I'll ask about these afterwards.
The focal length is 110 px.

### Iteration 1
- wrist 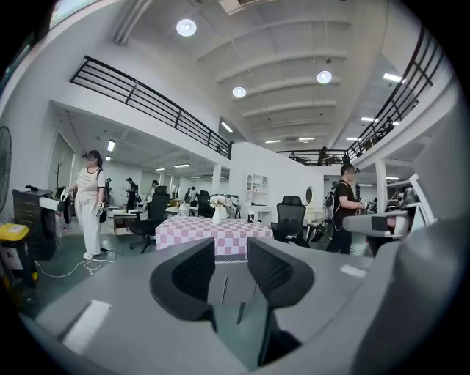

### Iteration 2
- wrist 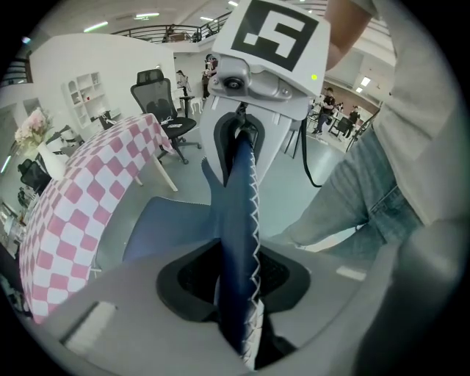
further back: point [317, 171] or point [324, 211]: point [317, 171]
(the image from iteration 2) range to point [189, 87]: 3.2 m
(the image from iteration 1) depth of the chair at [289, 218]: 1.8 m
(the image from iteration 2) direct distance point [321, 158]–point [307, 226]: 1.9 m
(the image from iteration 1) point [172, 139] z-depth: 2.7 m
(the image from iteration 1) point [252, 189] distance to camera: 4.1 m
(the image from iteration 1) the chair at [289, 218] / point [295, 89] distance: 5.7 m
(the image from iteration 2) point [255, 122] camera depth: 0.1 m
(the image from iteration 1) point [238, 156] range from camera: 4.9 m
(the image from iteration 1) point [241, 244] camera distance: 1.0 m
